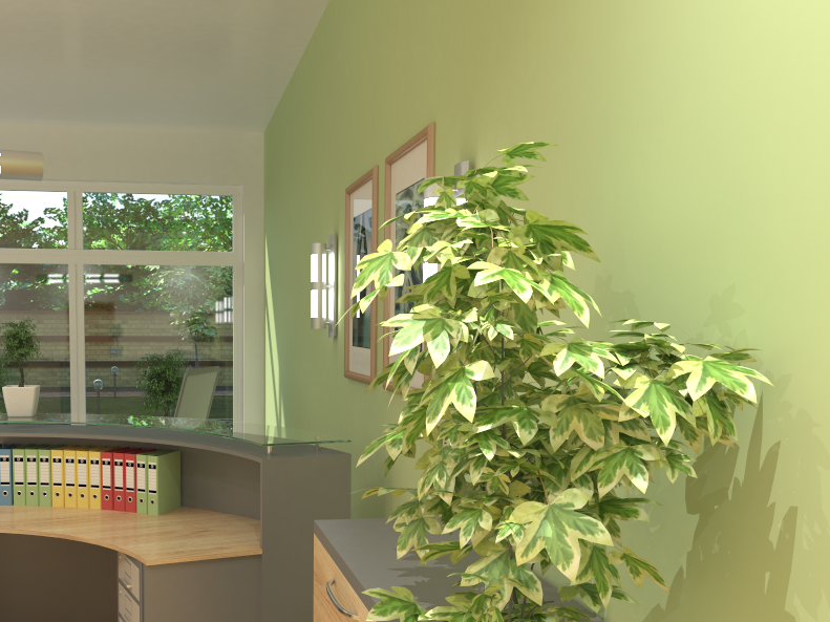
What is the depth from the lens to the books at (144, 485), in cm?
452.6
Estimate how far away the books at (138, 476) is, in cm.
456.7
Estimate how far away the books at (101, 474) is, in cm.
464.6
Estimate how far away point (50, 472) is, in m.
4.675
